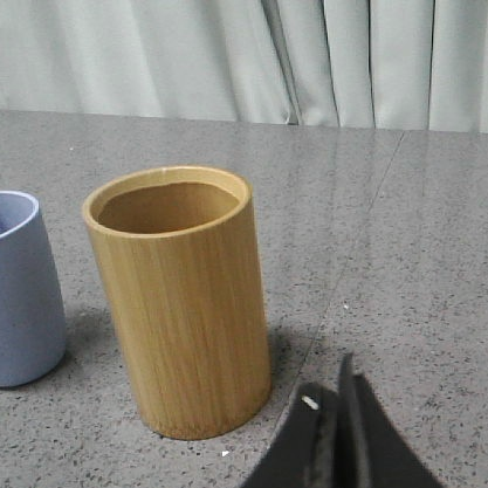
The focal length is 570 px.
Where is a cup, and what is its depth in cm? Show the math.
Position in the image: (0, 294)
Edge pixels: (9, 192), (9, 387)
Size in pixels = 387 - 192 = 195 px
Actual size ≈ 12.1 cm
Depth = focal length × actual size / size in pixels = 570 × 12.1 / 195 = 35.4 cm
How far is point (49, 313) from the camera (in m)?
0.357
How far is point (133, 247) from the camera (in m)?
0.257
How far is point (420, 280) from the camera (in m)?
0.451
